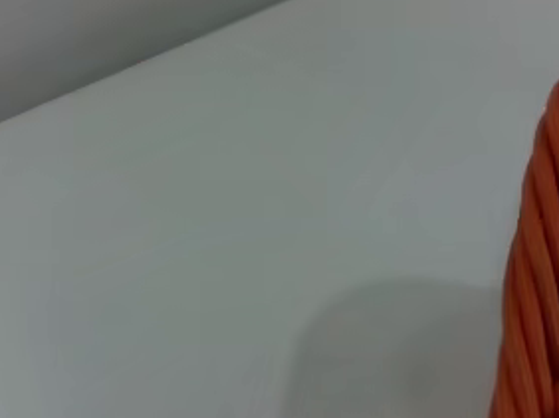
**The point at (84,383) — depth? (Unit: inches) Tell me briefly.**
The point at (84,383) appears at a camera distance of 11.5 in.

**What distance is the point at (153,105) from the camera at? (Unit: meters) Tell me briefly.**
The point at (153,105) is at a depth of 0.363 m.

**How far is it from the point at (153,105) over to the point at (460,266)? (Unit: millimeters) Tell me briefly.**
Straight-line distance, the point at (153,105) to the point at (460,266): 106 mm.

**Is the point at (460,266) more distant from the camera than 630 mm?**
no

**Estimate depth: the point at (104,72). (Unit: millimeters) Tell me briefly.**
The point at (104,72) lies at roughly 398 mm from the camera.

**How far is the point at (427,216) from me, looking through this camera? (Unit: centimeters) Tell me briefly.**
From where the picture was taken, the point at (427,216) is about 33.2 cm away.

